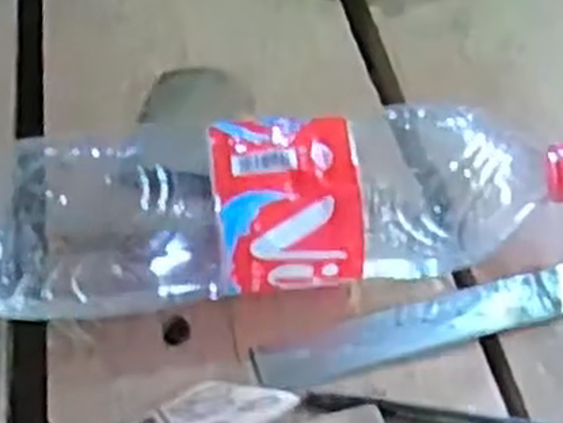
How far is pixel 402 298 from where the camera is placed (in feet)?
1.73

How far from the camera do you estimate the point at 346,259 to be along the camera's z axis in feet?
1.62

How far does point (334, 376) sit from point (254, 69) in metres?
0.25

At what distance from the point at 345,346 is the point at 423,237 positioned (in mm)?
82

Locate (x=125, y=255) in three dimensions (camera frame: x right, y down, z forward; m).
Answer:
(-0.083, 0.023, 0.536)

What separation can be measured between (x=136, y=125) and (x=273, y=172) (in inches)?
6.45

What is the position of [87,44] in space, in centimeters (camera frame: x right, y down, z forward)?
(-13.3, -11.5, 68.0)

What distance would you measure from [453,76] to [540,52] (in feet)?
0.23

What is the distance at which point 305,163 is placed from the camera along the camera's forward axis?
1.576 feet

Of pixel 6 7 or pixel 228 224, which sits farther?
pixel 6 7

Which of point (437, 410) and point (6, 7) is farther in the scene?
point (6, 7)

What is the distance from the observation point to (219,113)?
2.026 ft

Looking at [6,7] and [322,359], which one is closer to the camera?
[322,359]

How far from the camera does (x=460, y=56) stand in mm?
675

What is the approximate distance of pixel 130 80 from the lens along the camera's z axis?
65.0 centimetres

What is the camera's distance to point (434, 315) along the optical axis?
0.51m

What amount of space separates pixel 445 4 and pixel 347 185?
0.947ft

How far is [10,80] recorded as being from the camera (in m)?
0.66

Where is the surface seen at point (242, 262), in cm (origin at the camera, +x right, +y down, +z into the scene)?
(-1.9, 2.4, 48.0)

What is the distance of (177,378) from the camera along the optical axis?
1.620ft

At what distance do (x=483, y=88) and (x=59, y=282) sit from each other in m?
0.30
